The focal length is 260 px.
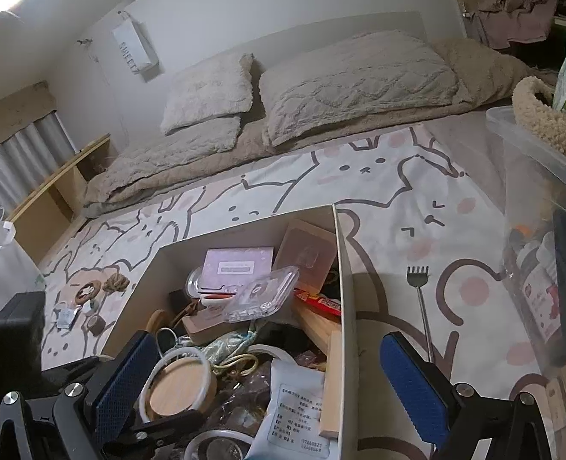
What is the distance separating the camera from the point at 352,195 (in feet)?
1.611

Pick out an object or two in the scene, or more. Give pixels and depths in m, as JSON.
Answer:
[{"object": "patterned bedspread", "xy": [373, 186], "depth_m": 0.488}]

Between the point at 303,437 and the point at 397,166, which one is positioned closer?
the point at 303,437

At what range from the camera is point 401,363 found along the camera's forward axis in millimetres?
84

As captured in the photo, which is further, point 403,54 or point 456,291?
point 403,54

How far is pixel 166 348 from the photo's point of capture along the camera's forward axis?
0.252 meters

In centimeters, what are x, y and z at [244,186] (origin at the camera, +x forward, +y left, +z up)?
(67.2, 9.9, 11.3)

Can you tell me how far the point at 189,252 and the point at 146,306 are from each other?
3.95 inches

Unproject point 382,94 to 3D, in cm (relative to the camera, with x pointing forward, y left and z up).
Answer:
(68.4, -30.1, 41.6)

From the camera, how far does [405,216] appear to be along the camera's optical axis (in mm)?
393

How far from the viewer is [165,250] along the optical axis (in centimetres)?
36.4

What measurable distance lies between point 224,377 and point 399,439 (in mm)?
173

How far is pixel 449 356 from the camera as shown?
0.683ft

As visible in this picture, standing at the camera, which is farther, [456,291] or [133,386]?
[456,291]

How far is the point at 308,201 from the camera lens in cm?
52.6

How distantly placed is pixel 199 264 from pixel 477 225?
42.5cm

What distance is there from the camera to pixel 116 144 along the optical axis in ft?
4.215

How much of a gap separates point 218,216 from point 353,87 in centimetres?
56.3
